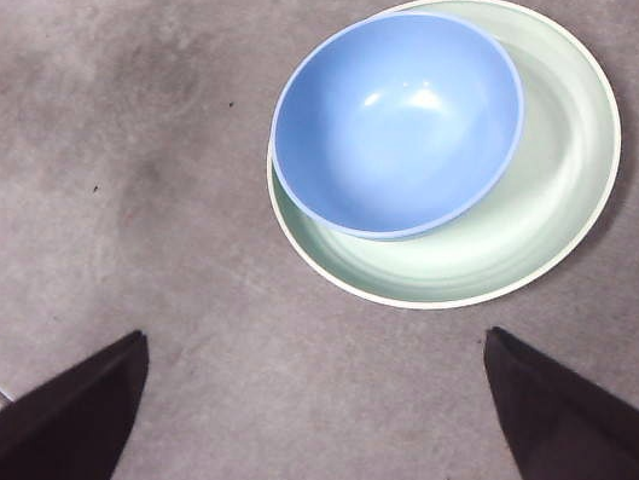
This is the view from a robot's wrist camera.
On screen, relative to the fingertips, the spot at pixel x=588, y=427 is lower.
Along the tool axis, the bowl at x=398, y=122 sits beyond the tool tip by 25 centimetres.
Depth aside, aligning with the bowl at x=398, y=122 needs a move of 5 centimetres to the right and 0 centimetres up.
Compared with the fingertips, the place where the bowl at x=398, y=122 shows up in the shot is higher.
